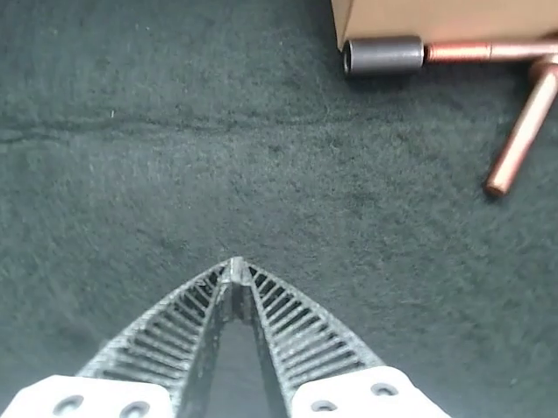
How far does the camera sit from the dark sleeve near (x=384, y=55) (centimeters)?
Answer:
17.1 centimeters
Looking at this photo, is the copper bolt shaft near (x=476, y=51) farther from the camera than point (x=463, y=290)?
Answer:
yep
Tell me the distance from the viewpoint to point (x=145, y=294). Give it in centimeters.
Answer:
15.0 centimeters
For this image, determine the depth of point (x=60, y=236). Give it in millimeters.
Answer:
156 millimeters
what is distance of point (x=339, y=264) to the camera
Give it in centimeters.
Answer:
15.5 centimeters
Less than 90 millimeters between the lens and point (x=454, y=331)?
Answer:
nope
